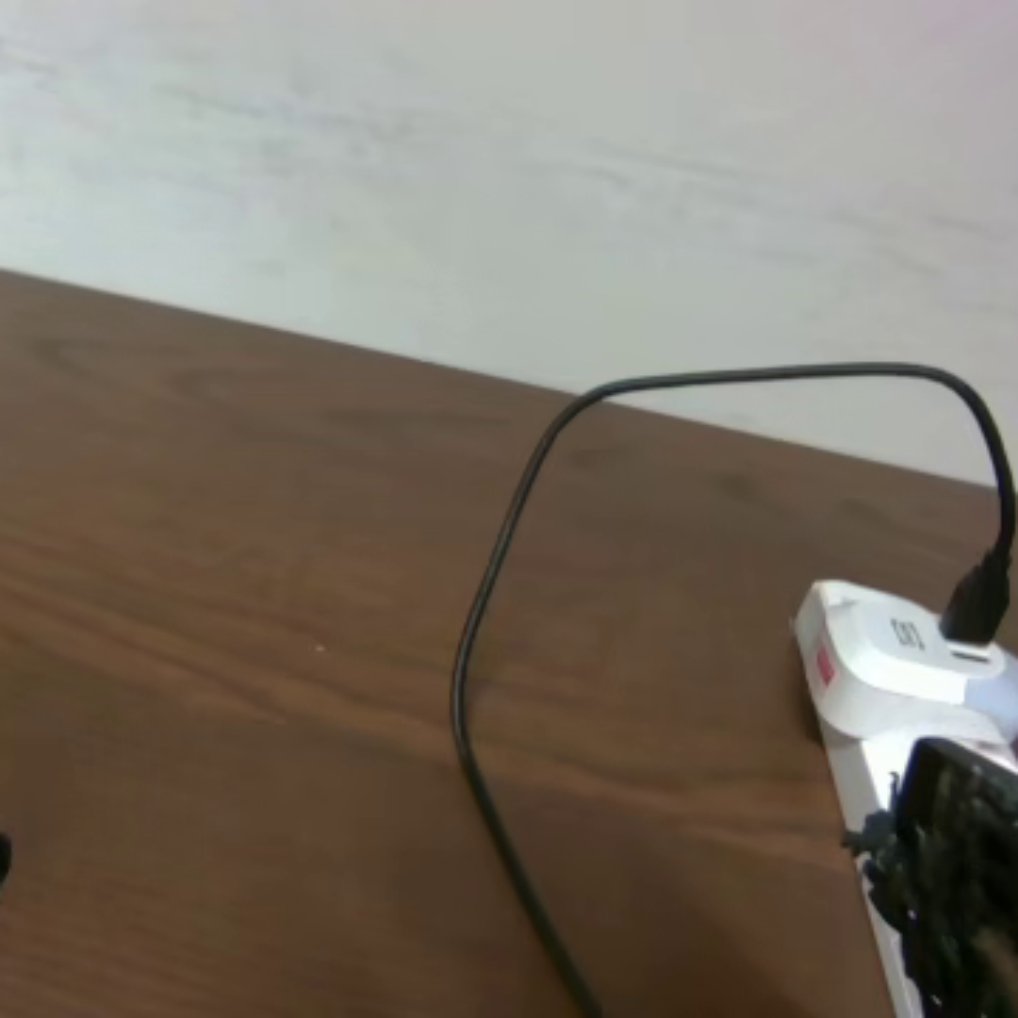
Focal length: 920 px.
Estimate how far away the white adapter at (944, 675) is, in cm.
32.9
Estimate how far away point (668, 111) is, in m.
0.508
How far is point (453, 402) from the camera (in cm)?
55.6
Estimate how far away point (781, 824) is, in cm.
31.2
